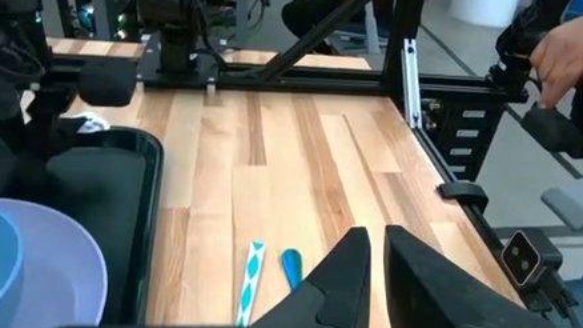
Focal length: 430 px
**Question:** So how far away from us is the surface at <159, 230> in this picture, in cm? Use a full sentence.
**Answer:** The surface at <159, 230> lies at roughly 45.2cm from the camera.

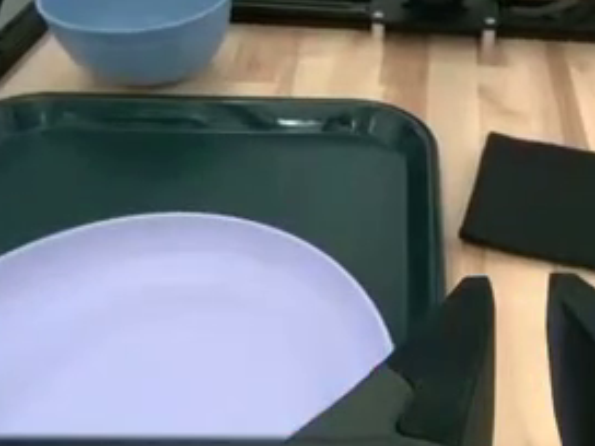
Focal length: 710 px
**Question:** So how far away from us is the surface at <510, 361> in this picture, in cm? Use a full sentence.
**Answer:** The surface at <510, 361> lies at roughly 38.8cm from the camera.

